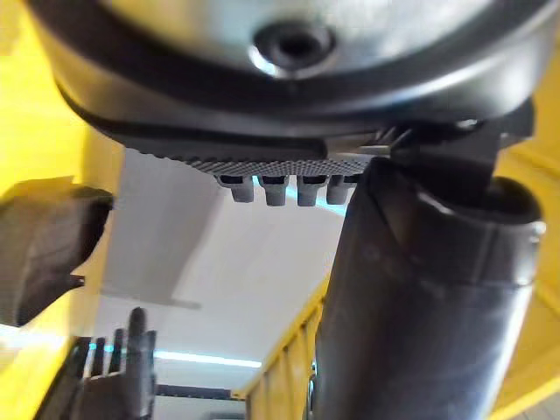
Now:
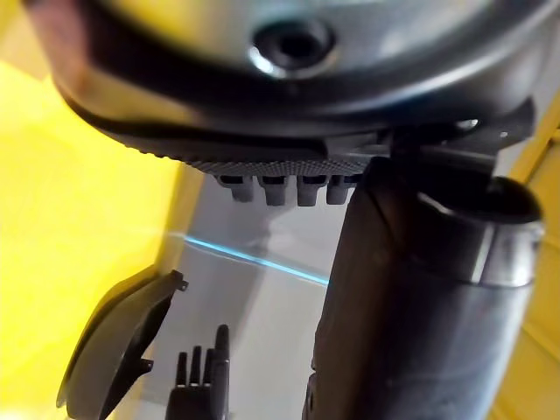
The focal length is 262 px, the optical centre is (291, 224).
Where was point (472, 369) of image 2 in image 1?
moved
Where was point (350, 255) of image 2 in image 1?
on the gripper
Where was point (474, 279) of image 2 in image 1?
moved
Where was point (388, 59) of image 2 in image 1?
moved
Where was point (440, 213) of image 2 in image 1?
on the gripper
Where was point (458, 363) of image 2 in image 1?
moved
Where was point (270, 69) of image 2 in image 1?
moved
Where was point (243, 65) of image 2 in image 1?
moved
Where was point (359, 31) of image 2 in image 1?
moved
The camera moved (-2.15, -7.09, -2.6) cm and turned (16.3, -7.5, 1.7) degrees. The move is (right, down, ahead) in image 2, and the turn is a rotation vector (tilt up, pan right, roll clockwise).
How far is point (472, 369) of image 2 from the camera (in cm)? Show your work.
Same point in image 1: it moved, so can't triangulate
Depth by eye ≈ 5.2 cm
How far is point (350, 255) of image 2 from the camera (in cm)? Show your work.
Same point in image 1: it moves with the camera, so can't triangulate
Depth by eye ≈ 6.3 cm
